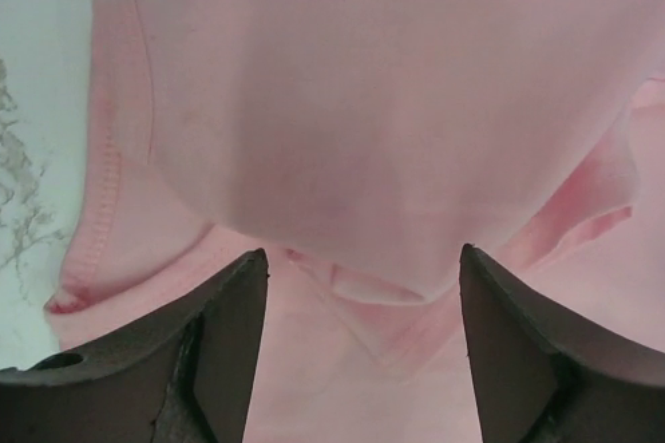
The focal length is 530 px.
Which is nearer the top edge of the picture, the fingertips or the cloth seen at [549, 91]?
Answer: the cloth seen at [549, 91]
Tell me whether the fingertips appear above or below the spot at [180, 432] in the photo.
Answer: above
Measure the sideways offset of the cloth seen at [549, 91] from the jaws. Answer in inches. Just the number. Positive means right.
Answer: 2.8
